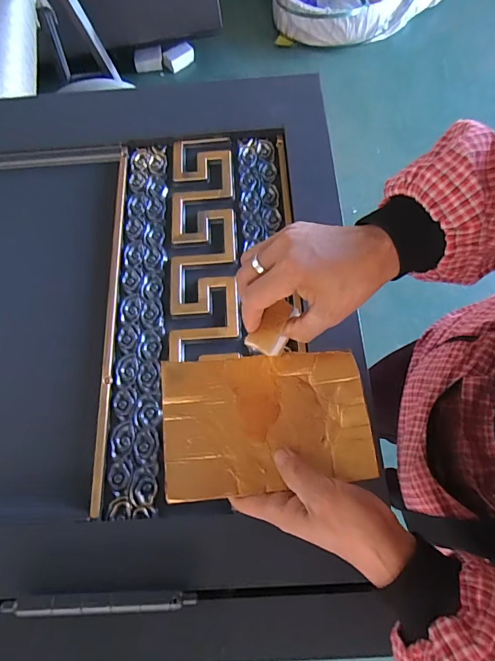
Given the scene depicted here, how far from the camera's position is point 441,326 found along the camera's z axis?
549 millimetres

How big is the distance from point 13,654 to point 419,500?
1.405ft

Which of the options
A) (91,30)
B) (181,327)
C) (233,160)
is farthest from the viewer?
(91,30)

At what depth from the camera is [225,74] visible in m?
1.774

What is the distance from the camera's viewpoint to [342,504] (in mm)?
276

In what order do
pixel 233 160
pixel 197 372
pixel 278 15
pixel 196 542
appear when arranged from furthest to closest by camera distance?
pixel 278 15 > pixel 233 160 > pixel 196 542 > pixel 197 372

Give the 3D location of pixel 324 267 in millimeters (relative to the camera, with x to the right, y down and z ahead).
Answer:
(54, -43, 279)

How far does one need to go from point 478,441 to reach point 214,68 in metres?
1.899

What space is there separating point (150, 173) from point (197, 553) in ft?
1.787

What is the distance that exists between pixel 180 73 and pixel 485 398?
6.096 ft

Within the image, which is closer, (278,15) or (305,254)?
(305,254)

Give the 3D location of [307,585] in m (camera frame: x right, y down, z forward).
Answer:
(0.062, 0.266, 0.420)

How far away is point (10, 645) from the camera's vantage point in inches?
15.68

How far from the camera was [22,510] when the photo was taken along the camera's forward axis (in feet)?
1.528

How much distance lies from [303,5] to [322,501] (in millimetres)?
1947

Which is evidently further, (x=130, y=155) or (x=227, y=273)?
(x=130, y=155)

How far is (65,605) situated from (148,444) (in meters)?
0.175

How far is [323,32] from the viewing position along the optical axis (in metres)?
1.647

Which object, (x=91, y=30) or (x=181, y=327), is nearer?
(x=181, y=327)

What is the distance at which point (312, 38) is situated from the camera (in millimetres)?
1677

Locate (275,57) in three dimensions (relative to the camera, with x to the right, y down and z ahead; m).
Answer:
(0.121, -1.176, 1.739)

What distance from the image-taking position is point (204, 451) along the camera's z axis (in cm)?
32.5

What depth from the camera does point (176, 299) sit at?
561mm
